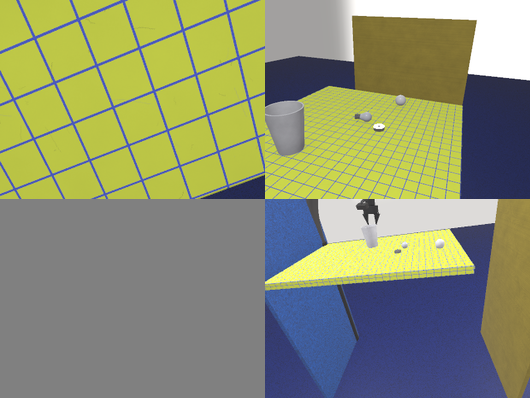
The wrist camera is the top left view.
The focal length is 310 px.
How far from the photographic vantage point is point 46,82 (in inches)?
7.04

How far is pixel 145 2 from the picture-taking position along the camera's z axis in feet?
0.58

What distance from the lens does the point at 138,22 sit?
179 mm

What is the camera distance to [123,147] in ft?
0.63

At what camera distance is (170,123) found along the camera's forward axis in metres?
0.19
